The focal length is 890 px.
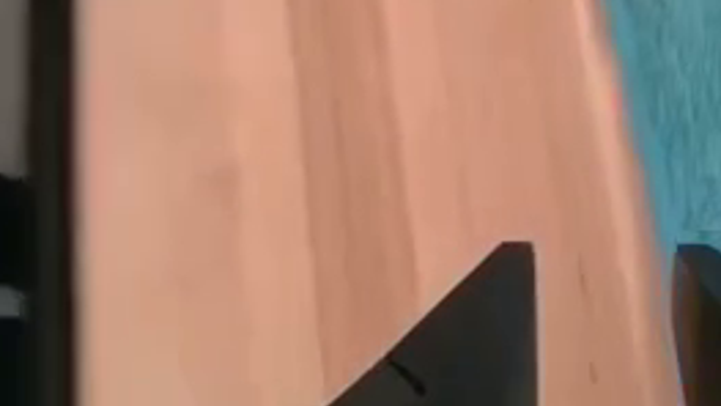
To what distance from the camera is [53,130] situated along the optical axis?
0.26 meters

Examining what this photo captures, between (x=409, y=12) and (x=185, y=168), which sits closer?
(x=409, y=12)

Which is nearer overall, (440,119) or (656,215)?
(656,215)

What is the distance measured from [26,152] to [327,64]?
99 mm

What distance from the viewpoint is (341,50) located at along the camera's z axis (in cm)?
21.0

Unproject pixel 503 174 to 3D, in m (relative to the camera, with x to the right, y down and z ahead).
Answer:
(0.030, -0.006, 0.182)

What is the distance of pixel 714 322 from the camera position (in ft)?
0.28

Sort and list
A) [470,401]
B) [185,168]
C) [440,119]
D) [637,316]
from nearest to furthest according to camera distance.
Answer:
1. [470,401]
2. [637,316]
3. [440,119]
4. [185,168]

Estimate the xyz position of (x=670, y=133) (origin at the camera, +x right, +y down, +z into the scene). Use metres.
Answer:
(0.059, -0.013, 0.163)

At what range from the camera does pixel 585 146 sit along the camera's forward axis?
173mm

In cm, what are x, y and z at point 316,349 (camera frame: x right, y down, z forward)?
(-0.8, 3.1, 20.2)

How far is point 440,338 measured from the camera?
0.08 metres

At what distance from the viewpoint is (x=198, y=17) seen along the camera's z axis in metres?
0.24

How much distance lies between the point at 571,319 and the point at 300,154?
76mm

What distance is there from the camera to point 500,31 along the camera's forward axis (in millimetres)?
187

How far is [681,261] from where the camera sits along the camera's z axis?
0.330 ft

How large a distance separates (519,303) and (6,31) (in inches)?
9.08

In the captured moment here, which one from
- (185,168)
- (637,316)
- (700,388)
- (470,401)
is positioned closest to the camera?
(470,401)

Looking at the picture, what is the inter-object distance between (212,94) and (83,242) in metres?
0.05

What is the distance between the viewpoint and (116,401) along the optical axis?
232 millimetres

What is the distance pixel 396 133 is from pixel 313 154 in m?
0.02

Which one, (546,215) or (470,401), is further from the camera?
(546,215)

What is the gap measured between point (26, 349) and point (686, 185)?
175 millimetres
